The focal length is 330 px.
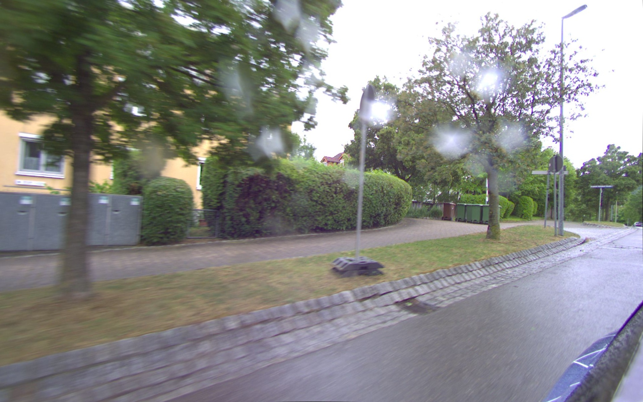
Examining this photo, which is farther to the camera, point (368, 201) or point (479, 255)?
point (368, 201)

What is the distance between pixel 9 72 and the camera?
369cm

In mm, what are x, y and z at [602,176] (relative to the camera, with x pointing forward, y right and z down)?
(29723, 25542, -1824)

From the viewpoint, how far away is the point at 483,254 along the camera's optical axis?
23.6ft

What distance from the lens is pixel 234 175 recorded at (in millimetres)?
5538

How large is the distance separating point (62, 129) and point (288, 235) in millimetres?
6610

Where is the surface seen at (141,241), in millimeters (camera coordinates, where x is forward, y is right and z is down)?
(8336, -4404, 1071)

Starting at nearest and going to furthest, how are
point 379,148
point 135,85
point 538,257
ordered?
point 135,85
point 538,257
point 379,148

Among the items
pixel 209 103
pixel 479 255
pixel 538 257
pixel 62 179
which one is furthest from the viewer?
pixel 62 179

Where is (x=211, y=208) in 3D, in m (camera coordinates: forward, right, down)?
(9.90, -3.15, 0.33)

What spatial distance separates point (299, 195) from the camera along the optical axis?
10516 mm

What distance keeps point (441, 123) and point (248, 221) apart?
6.04 metres

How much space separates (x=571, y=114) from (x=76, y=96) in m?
12.4

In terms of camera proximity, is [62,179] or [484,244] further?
[62,179]

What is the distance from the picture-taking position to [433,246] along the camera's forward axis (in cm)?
789

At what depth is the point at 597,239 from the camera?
12.2m

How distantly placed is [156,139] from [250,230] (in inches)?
181

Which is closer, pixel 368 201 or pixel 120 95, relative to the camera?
pixel 120 95

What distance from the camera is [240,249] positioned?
823cm

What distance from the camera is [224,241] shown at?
9.26 metres

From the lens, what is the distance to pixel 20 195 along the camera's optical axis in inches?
477

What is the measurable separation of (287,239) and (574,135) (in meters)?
8.13

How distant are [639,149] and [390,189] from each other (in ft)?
101
